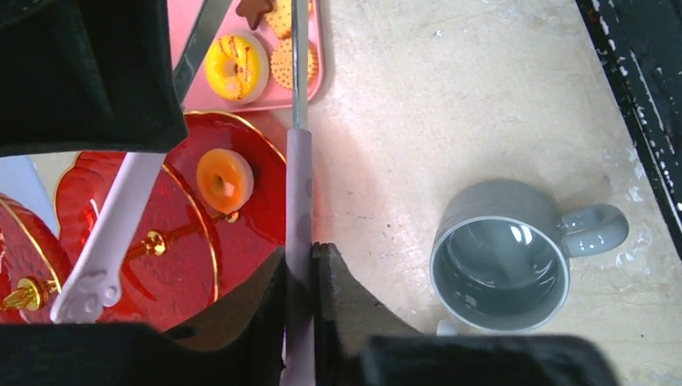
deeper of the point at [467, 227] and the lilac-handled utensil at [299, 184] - the point at [467, 227]
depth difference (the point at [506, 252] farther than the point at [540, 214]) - 2.4in
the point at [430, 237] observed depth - 15.3in
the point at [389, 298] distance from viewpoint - 16.5in
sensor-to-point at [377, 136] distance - 15.1in
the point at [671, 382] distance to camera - 13.4in
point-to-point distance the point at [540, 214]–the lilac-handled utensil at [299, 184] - 8.9in
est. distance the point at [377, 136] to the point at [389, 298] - 6.5in
